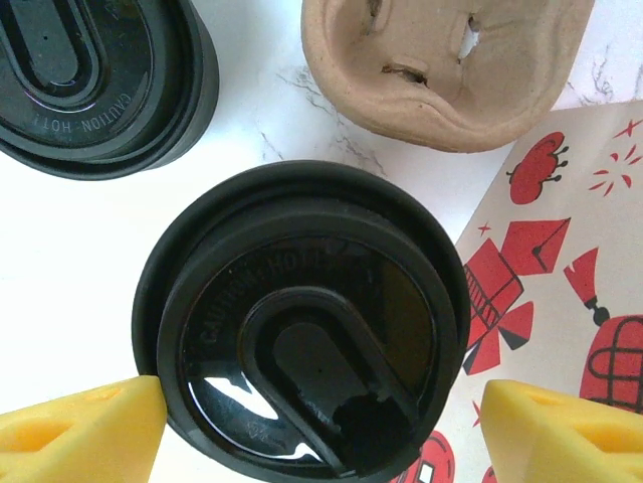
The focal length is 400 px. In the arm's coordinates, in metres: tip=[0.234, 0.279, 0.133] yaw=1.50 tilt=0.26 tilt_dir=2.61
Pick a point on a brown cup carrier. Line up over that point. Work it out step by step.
Brown cup carrier: at (389, 60)
Where the gripper would land: (323, 397)
Gap right in the image ≈ 0.042 m
Gap up in the image ≈ 0.100 m
Image right, in the arm's axes = (cos(yaw), sin(yaw)) = (cos(1.50), sin(1.50)) = (0.071, 0.997)
Image up, in the arm's axes = (-sin(yaw), cos(yaw)) = (-0.997, 0.071)
Move = gap right * image right + gap up * image up = 0.042 * (0.071, 0.997) + 0.100 * (-0.997, 0.071) = (-0.097, 0.049) m
Goal = tip + move = (0.234, 0.279) + (-0.097, 0.049) = (0.137, 0.328) m
Distance to move = sqrt((-0.097)^2 + 0.049^2) = 0.109 m
Lined up to begin with (within 0.02 m)? 0.109 >= 0.02, so no
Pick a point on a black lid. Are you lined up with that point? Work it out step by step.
Black lid: at (299, 324)
Where the gripper would land: (323, 397)
Gap right in the image ≈ -0.006 m
Gap up in the image ≈ 0.021 m
Image right, in the arm's axes = (cos(yaw), sin(yaw)) = (cos(1.50), sin(1.50)) = (0.071, 0.997)
Image up, in the arm's axes = (-sin(yaw), cos(yaw)) = (-0.997, 0.071)
Move = gap right * image right + gap up * image up = -0.006 * (0.071, 0.997) + 0.021 * (-0.997, 0.071) = (-0.021, -0.004) m
Goal = tip + move = (0.234, 0.279) + (-0.021, -0.004) = (0.213, 0.275) m
Distance to move = sqrt((-0.021)^2 + (-0.004)^2) = 0.021 m
Lined up (within 0.02 m)? 0.021 >= 0.02, so no
